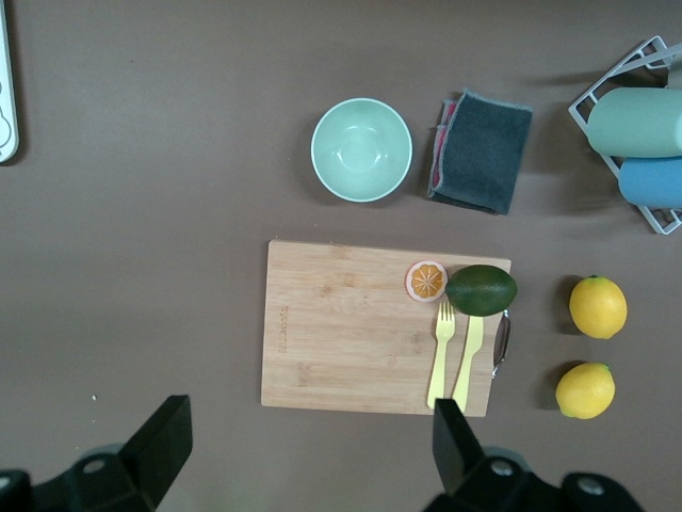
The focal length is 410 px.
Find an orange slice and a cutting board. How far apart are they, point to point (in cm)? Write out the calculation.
Orange slice: pixel (427, 276), depth ≈ 55.9 cm
Cutting board: pixel (348, 344), depth ≈ 57.6 cm
Difference across the image ≈ 14.2 cm
Depth difference = 57.6 - 55.9 = 1.7 cm
Total distance = √(difference across the image² + depth difference²) = √(14.2² + 1.7²) = 14.3 cm
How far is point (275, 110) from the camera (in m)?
0.530
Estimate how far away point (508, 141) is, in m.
0.529
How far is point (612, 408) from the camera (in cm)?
62.0
